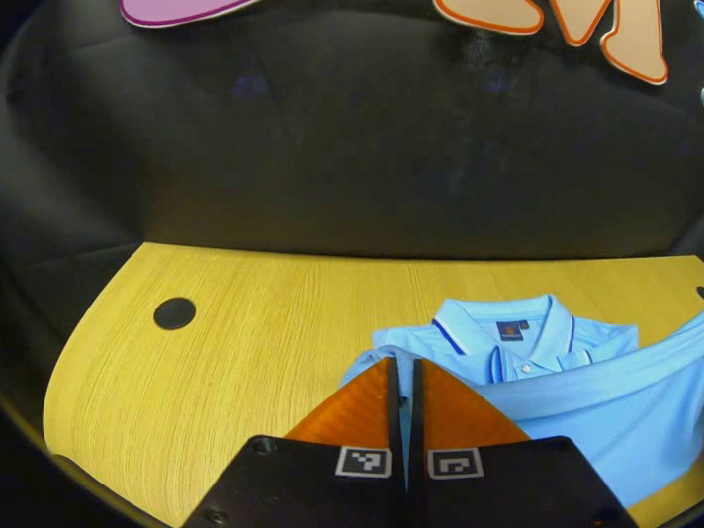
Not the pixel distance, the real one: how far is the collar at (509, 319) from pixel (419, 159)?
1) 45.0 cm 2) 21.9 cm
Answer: 2
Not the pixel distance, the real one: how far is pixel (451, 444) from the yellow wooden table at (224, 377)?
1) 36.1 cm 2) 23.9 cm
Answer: 2
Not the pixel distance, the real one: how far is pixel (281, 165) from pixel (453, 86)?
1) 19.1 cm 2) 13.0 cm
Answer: 1
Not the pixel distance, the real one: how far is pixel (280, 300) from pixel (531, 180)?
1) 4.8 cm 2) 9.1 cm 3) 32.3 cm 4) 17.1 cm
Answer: 3
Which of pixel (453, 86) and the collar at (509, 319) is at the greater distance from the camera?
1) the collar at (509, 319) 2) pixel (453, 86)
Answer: 1
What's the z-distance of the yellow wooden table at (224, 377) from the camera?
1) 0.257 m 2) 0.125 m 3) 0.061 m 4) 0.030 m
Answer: 1
